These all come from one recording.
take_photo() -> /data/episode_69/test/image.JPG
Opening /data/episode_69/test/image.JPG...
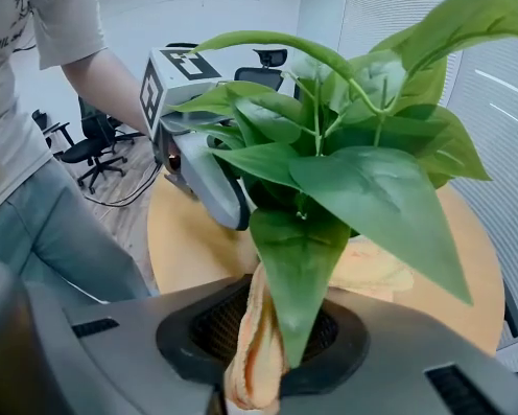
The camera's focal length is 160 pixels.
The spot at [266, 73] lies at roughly 1.058m from the camera.
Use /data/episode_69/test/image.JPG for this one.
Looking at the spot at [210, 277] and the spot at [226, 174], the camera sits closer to the spot at [226, 174].
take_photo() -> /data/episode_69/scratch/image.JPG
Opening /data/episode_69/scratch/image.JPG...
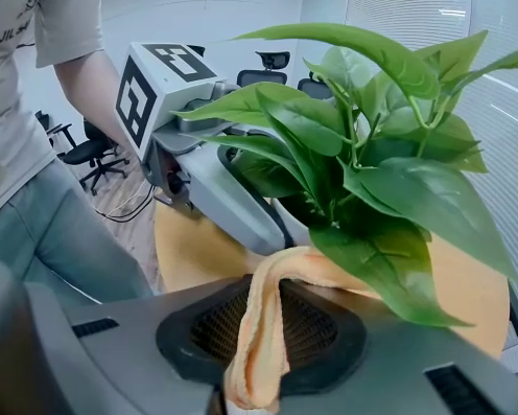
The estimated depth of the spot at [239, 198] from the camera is 0.094m.
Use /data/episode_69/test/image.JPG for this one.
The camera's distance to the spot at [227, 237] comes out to 0.194m.
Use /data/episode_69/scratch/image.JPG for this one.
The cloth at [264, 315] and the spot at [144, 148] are 0.151m apart.
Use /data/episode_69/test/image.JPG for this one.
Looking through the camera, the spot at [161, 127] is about 0.119m away.
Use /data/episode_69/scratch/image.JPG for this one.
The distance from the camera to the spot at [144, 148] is 0.103m.
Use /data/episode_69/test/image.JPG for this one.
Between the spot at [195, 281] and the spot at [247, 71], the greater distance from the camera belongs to the spot at [247, 71].
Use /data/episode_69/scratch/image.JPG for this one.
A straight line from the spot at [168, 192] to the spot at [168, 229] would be 0.081m long.
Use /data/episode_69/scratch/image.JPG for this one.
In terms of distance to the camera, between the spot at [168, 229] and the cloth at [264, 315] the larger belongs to the spot at [168, 229].
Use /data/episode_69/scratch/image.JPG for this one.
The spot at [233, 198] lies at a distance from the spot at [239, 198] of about 0.004m.
